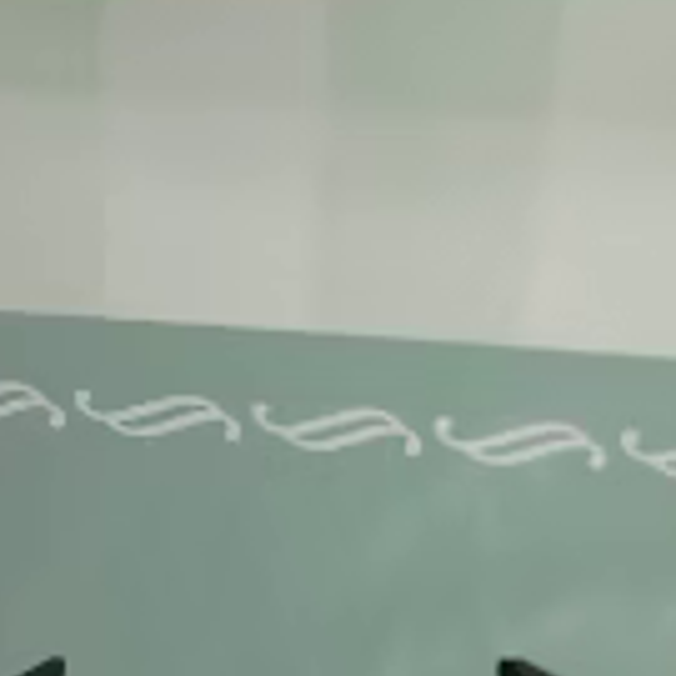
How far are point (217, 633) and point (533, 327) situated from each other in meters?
0.097

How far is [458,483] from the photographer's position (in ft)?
0.797

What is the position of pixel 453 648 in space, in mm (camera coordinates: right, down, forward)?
(26, 69, 252)

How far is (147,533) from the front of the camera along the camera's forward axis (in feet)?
0.816

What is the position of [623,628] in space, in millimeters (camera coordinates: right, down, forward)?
(62, 63, 248)

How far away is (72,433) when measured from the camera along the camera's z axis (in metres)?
0.244

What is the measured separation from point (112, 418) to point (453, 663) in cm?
9.3

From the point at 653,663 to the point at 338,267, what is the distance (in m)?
0.111

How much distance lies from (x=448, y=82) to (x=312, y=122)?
0.026 meters

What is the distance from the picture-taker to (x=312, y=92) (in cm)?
22.4

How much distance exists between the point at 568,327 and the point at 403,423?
3.8 cm

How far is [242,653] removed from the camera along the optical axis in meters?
0.254

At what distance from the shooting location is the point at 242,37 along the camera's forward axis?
0.728 ft

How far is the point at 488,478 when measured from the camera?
0.242m

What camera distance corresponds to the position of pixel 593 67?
0.221m

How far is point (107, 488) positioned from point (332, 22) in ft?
0.348

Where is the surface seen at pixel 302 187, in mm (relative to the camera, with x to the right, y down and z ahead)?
(-7, -29, 229)

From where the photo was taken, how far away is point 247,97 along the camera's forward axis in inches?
8.86
